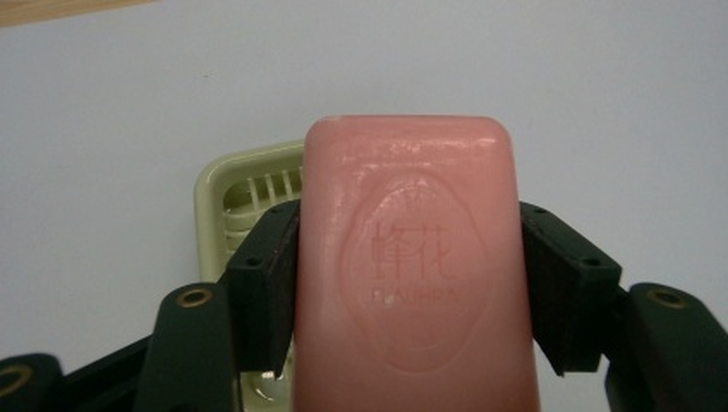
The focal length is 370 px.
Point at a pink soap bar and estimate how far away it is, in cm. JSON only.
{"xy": [412, 332], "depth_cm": 7.5}
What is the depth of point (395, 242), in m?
0.079
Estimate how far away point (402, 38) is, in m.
0.269
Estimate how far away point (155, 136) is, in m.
0.223
